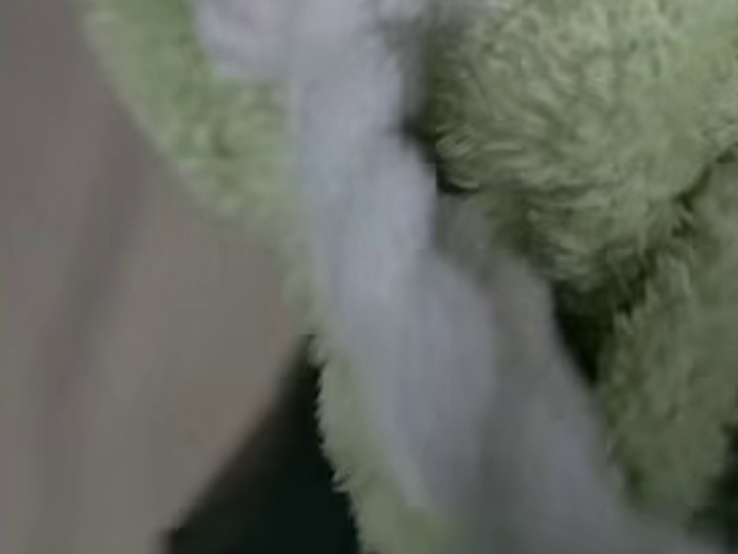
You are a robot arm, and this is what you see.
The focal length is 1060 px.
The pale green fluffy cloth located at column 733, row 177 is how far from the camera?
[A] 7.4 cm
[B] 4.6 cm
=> A
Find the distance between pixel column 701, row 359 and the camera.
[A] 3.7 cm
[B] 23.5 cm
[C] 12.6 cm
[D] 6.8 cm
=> D
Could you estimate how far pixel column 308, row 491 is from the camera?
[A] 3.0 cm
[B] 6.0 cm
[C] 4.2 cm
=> B
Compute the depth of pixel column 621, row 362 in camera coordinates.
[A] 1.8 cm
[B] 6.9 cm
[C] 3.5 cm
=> B
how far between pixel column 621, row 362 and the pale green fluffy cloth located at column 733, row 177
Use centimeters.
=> 1.7 cm.
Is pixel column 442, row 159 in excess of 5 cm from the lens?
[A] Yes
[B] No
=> A
